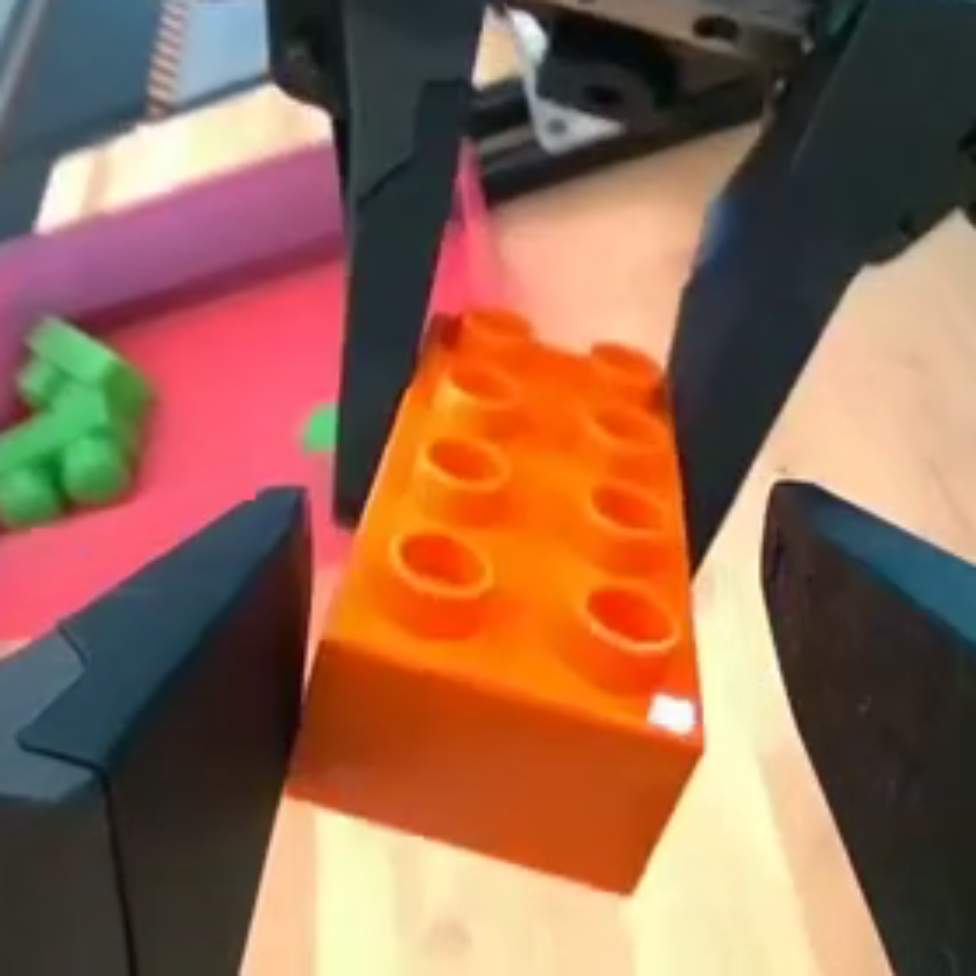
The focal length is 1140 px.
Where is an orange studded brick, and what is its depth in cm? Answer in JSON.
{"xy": [505, 715], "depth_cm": 8.9}
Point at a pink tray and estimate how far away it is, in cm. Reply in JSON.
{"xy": [201, 278], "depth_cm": 54.6}
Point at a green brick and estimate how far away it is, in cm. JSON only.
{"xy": [22, 488], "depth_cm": 47.9}
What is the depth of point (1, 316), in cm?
53.9
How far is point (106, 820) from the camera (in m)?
0.059
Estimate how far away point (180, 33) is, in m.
2.707
